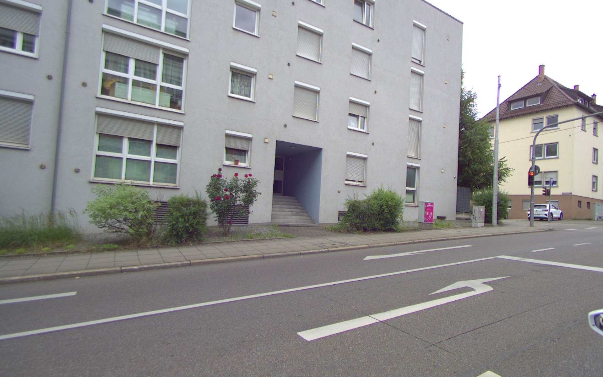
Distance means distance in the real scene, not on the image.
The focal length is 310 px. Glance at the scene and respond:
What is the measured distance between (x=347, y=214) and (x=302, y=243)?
13.4 feet

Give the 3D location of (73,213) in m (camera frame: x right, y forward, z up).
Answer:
(-7.39, 9.93, -0.69)

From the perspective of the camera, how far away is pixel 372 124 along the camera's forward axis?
16672 millimetres

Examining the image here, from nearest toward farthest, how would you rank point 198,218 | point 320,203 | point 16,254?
point 16,254, point 198,218, point 320,203

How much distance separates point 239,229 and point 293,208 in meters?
4.27

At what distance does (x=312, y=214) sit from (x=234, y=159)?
474 cm

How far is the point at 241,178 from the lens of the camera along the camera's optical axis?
1060cm

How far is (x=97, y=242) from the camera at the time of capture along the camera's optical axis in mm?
8708

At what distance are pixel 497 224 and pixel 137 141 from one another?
1812 centimetres

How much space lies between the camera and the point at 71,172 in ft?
32.9

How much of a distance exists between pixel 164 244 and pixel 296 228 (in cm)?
546

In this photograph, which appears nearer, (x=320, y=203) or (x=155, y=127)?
(x=155, y=127)

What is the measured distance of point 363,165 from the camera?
1657cm

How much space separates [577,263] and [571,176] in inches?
1257

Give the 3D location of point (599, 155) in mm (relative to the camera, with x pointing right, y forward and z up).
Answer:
(33608, 35148, 3864)

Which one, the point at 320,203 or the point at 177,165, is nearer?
the point at 177,165

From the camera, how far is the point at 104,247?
27.1 feet

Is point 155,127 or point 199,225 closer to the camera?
point 199,225

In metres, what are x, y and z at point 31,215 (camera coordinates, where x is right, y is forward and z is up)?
(-8.40, 9.53, -0.73)

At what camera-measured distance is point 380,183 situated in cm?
1700

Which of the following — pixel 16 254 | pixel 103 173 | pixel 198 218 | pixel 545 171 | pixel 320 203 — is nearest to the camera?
pixel 16 254

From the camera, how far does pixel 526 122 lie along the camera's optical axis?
34.6 metres

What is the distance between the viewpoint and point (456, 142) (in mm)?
22000
